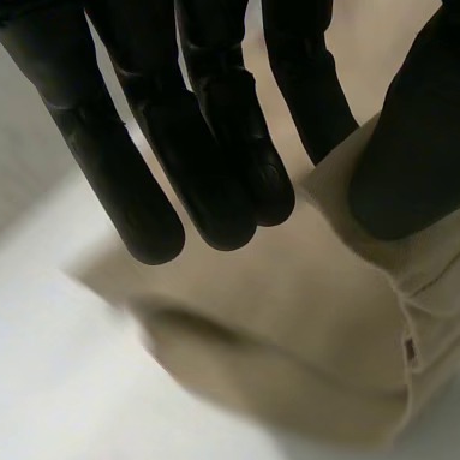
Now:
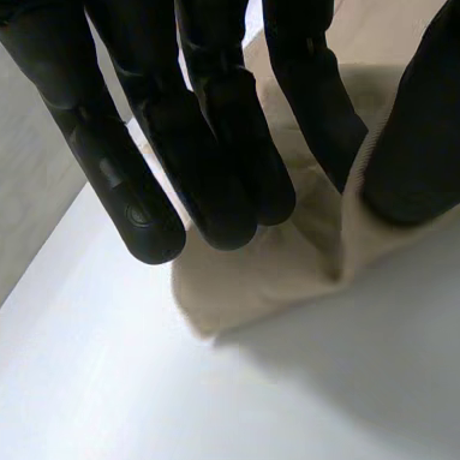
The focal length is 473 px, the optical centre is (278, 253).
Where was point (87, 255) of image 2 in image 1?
[68, 195]
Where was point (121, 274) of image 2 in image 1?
[82, 212]
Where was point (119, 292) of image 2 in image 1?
[77, 222]
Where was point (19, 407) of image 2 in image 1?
[7, 271]
